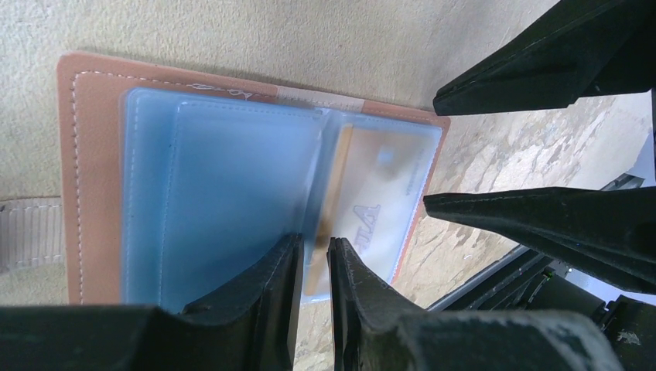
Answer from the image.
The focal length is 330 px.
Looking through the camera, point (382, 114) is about 153mm away.
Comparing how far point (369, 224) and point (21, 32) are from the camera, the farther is point (369, 224).
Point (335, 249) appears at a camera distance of 120mm.
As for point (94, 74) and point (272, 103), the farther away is point (272, 103).
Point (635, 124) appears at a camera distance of 394mm.
